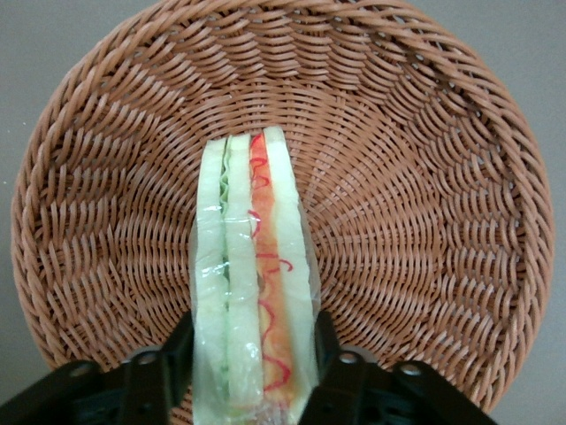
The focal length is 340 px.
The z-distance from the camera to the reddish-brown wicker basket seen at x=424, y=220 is 0.221 m.
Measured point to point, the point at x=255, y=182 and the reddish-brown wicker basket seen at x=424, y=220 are 0.118 m apart.
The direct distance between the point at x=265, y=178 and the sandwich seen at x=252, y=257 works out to 0.042 m.
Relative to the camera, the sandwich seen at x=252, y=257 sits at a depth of 0.154 m.
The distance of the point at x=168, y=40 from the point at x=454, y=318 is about 0.232 m.
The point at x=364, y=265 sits 0.227 m from the camera.
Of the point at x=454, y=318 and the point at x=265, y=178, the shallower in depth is the point at x=265, y=178.
